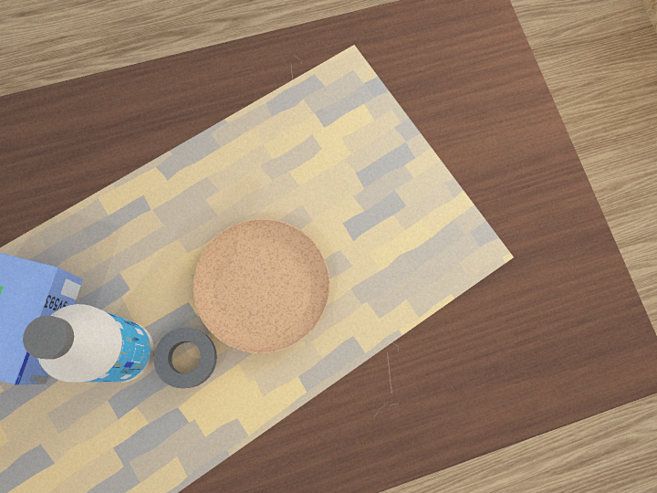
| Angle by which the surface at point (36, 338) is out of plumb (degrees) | 90 |
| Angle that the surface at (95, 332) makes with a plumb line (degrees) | 25 |
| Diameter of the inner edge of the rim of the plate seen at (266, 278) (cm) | 14.0 |
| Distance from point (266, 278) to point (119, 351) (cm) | 17.9 |
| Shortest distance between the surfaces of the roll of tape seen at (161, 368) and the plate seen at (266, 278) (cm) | 0.5 |
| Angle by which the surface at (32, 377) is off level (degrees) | 90 |
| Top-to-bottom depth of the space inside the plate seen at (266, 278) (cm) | 1.2 |
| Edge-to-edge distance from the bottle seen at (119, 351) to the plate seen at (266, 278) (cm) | 5.4 |
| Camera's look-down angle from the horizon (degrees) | 76 |
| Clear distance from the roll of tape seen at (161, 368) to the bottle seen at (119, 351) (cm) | 0.5 |
